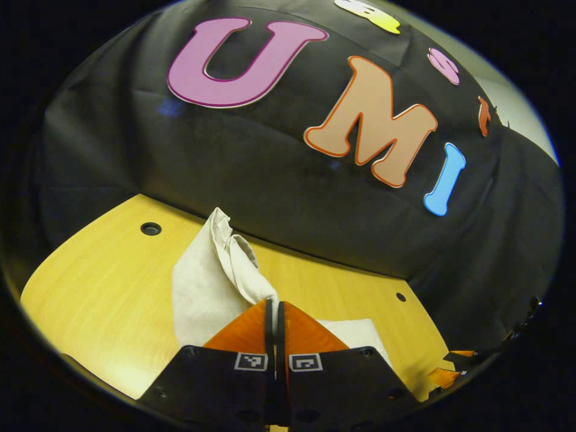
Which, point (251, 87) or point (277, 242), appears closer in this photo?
point (251, 87)

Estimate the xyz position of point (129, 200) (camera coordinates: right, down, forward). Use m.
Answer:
(-0.464, -0.057, 0.420)

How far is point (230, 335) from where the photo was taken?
82 millimetres

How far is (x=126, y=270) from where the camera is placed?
0.828 feet

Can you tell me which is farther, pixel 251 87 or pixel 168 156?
pixel 168 156

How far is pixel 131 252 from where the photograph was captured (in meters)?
0.292

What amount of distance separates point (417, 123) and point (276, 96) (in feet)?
1.177

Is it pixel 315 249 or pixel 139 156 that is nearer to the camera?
pixel 139 156

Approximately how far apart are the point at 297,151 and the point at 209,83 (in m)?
0.261

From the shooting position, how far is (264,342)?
0.077 metres

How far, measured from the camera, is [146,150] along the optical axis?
1.162 feet

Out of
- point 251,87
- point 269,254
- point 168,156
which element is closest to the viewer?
point 251,87

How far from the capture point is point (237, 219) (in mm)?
490

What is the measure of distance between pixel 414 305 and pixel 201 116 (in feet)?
3.078

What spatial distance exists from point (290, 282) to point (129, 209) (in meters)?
0.484

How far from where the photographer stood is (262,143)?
1.238 ft

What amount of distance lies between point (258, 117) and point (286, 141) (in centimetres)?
8.3

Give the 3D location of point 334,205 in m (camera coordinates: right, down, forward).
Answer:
(0.119, -0.031, 0.479)

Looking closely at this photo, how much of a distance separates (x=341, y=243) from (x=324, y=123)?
380mm

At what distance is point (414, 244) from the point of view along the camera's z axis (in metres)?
0.580

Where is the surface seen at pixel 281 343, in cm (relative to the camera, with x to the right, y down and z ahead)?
(-0.3, 7.5, 7.9)

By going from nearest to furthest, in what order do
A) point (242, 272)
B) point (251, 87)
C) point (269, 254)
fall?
point (242, 272)
point (251, 87)
point (269, 254)

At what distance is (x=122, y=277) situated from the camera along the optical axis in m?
0.233
